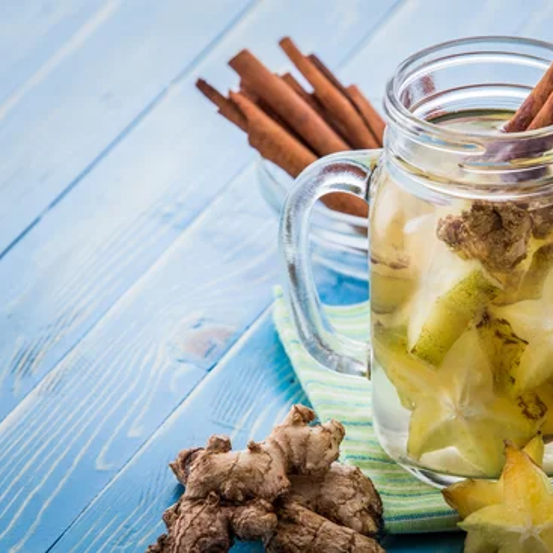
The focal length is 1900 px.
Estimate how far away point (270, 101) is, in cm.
74.3
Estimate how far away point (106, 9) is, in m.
0.879
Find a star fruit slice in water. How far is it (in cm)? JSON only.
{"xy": [466, 413], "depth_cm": 56.8}
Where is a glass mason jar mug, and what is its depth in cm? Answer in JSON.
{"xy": [478, 267], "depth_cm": 54.9}
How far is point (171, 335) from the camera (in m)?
0.689
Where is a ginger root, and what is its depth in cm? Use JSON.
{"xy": [505, 228], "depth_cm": 54.5}
